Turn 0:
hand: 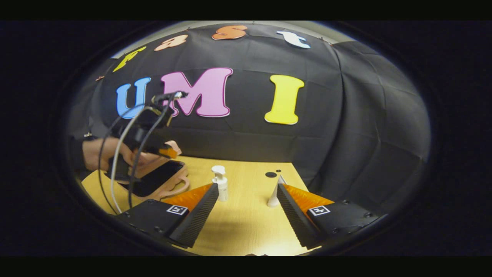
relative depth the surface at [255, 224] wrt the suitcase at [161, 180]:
-2.0 inches.
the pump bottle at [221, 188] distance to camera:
12.5 inches.
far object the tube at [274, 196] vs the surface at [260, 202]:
The surface at [260, 202].
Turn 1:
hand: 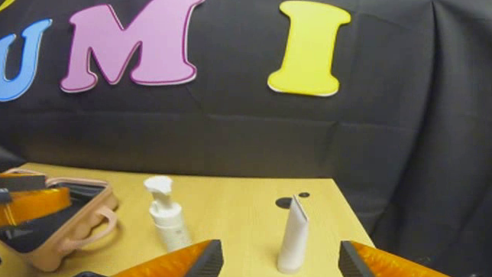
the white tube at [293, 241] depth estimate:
9.9 inches.
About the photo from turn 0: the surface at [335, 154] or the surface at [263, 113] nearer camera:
The surface at [263, 113].
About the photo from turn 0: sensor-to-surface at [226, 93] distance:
17.2 inches.
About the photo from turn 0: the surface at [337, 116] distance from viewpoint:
19.3 inches.
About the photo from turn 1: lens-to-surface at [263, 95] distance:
19.9 inches.
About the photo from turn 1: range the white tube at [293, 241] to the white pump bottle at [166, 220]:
6.6 inches.
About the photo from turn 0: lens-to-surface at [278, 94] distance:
17.5 inches.
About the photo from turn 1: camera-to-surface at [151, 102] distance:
20.0 inches.
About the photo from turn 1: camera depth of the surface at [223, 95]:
19.9 inches.
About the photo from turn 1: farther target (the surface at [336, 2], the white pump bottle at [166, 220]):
The surface at [336, 2].
